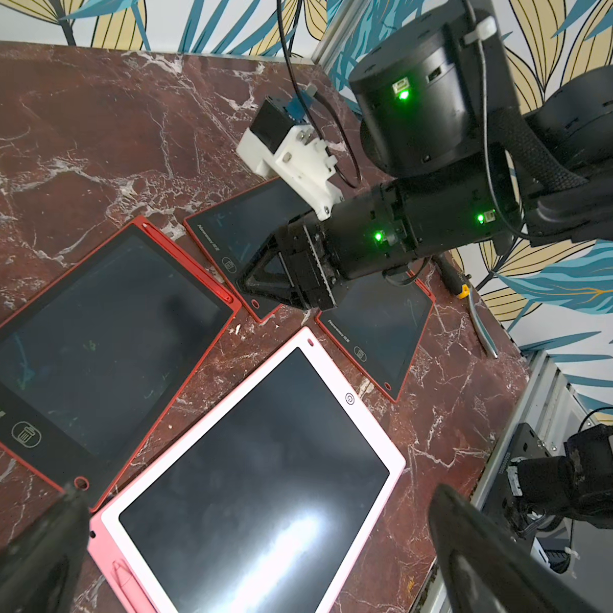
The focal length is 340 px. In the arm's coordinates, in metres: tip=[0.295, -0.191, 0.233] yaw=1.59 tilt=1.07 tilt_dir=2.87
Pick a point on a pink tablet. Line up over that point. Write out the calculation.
Pink tablet: at (237, 528)
Spot straight below the gripper: (128, 513)
Gap right in the image: about 0.090 m
Gap up in the image: about -0.010 m
Image right, in the arm's axes = (cos(yaw), sin(yaw)) = (cos(1.59), sin(1.59)) = (-0.019, 1.000)
Image up, in the arm's axes = (-sin(yaw), cos(yaw)) = (-1.000, -0.019)
Move = gap right * image right + gap up * image up = 0.090 * (-0.019, 1.000) + (-0.010) * (-1.000, -0.019) = (0.008, 0.090) m
New position = tip + move = (0.295, -0.191) + (0.008, 0.090) = (0.303, -0.101) m
Length of the move = sqrt(0.008^2 + 0.090^2) = 0.090 m
Already lined up (within 0.02 m)? 0.090 >= 0.02, so no
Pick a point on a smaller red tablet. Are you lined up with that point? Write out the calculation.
Smaller red tablet: at (70, 381)
Spot straight below the gripper: (128, 513)
Gap right in the image: about -0.060 m
Gap up in the image: about 0.086 m
Image right, in the arm's axes = (cos(yaw), sin(yaw)) = (cos(1.59), sin(1.59)) = (-0.019, 1.000)
Image up, in the arm's axes = (-sin(yaw), cos(yaw)) = (-1.000, -0.019)
Move = gap right * image right + gap up * image up = -0.060 * (-0.019, 1.000) + 0.086 * (-1.000, -0.019) = (-0.085, -0.062) m
New position = tip + move = (0.295, -0.191) + (-0.085, -0.062) = (0.210, -0.253) m
Length of the move = sqrt((-0.085)^2 + (-0.062)^2) = 0.105 m
Lined up (within 0.02 m)? 0.105 >= 0.02, so no
